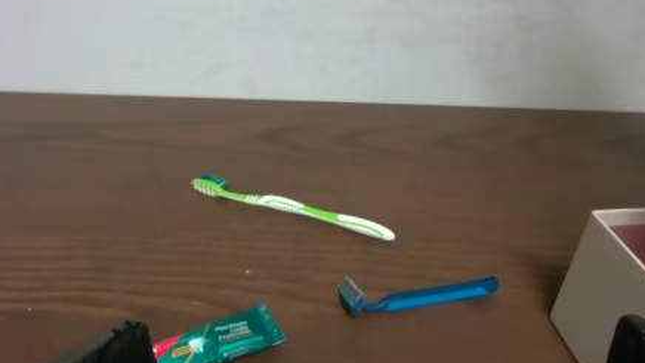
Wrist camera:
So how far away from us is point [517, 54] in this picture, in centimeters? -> 59.1
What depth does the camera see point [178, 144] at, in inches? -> 20.4
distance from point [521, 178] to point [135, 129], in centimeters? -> 41.5
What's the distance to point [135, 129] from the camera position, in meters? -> 0.541
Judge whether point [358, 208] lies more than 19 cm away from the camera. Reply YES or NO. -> YES
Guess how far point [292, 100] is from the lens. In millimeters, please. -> 624
